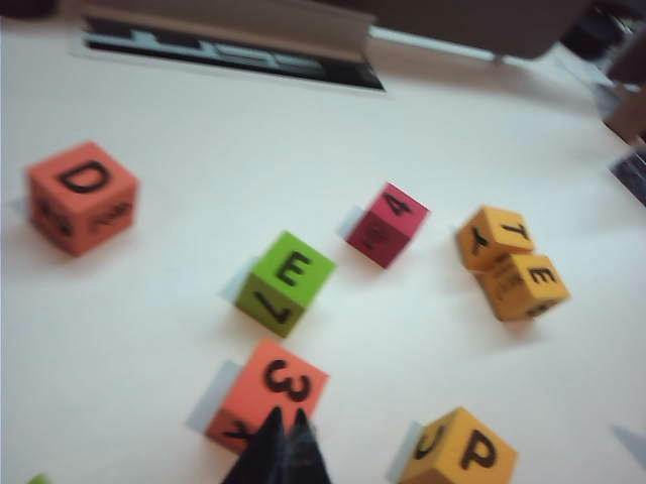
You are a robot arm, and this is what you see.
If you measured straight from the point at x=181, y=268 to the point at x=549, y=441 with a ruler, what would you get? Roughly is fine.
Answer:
About 34 centimeters, straight-line.
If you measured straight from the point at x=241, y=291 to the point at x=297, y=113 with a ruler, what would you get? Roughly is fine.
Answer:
About 27 centimeters, straight-line.
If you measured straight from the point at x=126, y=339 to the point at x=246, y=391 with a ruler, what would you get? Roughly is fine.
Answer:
About 10 centimeters, straight-line.
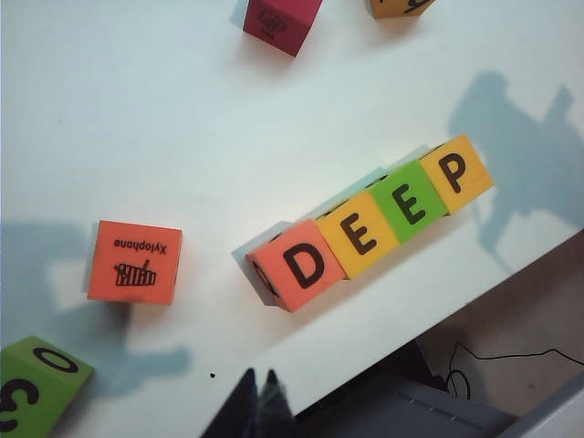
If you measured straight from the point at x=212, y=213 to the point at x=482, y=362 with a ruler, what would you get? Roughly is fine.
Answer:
About 118 centimeters, straight-line.
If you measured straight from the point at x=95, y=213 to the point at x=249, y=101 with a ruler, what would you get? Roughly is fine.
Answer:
About 15 centimeters, straight-line.
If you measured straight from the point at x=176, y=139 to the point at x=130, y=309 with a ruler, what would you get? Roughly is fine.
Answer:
About 14 centimeters, straight-line.
